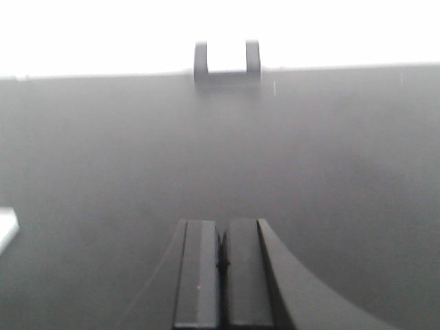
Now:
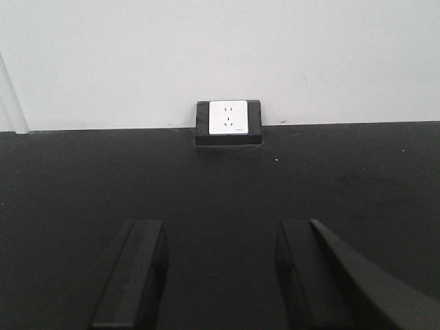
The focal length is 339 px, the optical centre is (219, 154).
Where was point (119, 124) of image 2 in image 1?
[118, 69]
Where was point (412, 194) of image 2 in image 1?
[411, 110]
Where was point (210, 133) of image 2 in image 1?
[209, 69]
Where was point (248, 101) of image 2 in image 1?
[247, 41]
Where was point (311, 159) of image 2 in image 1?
[310, 90]
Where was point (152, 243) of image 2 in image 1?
on the gripper
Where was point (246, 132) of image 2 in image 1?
[244, 69]
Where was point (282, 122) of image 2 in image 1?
[281, 66]
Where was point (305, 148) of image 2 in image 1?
[304, 83]
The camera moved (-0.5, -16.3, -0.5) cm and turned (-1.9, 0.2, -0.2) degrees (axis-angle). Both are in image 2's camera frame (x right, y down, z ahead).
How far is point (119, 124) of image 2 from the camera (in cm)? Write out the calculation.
Match in image 1: (118, 69)
Lens distortion: small
Corrected for the turn = (118, 69) rotated by (1.9, -0.2, 0.2) degrees = (116, 56)
Shift in y = 56 - 124 = -68 px
Pixels from centre = 56 - 154 = -98 px
Depth = (focal length * move down - pixels from centre * move ahead) / shift = (339 * (-16.3) - (-98) * (-0.5)) / (-68) = (-5525.7 - 49) / (-68) = -5574.7 / (-68) = 82.0 cm
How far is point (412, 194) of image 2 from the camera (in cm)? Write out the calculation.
Match in image 1: (411, 110)
Lens distortion: small
Corrected for the turn = (411, 110) rotated by (1.9, -0.2, 0.2) degrees = (411, 99)
Shift in y = 99 - 194 = -95 px
Pixels from centre = 99 - 154 = -55 px
Depth = (focal length * move down - pixels from centre * move ahead) / shift = (339 * (-16.3) - (-55) * (-0.5)) / (-95) = (-5525.7 - 27.5) / (-95) = -5553.2 / (-95) = 58.5 cm
